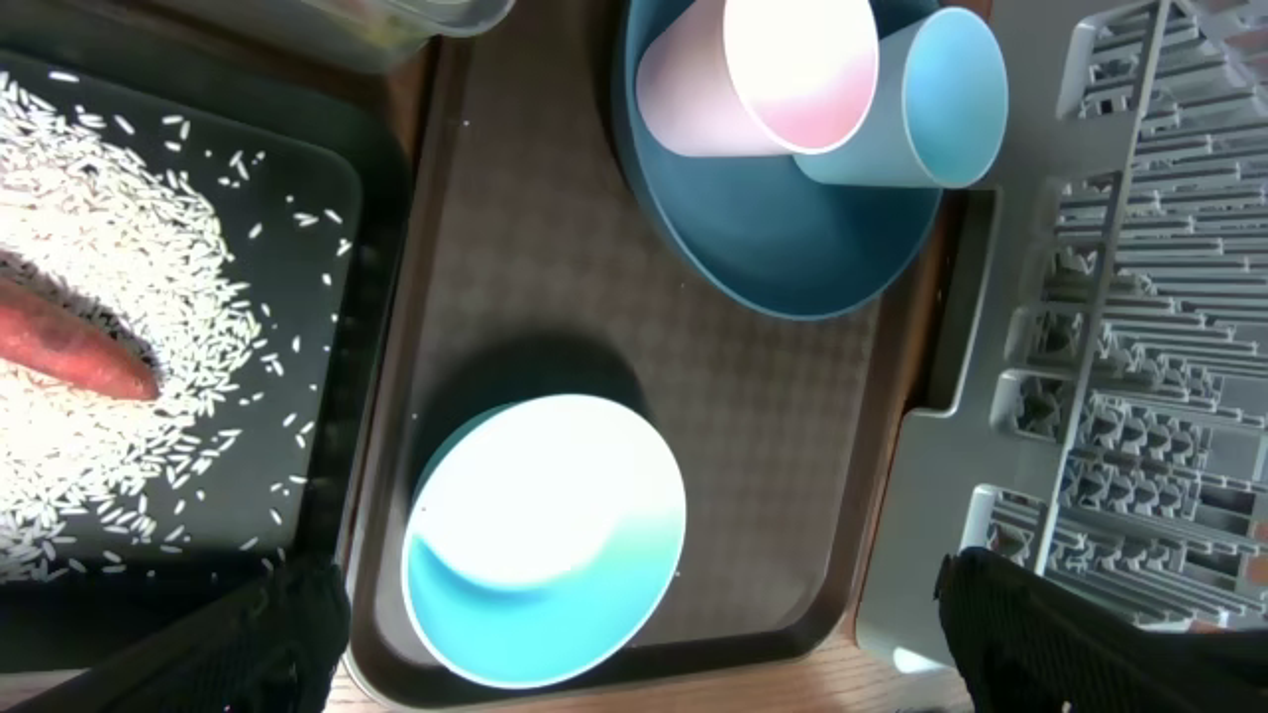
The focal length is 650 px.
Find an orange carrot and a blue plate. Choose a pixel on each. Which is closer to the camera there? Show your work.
Orange carrot: at (50, 343), depth ≈ 18.9 cm
Blue plate: at (799, 244), depth ≈ 34.8 cm
Comparison: 18.9 < 34.8
Closer to the camera: orange carrot
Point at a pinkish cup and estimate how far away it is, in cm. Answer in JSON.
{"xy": [759, 66], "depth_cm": 26.5}
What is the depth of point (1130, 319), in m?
0.530
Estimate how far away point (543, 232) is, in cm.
28.3
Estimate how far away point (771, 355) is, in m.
0.360
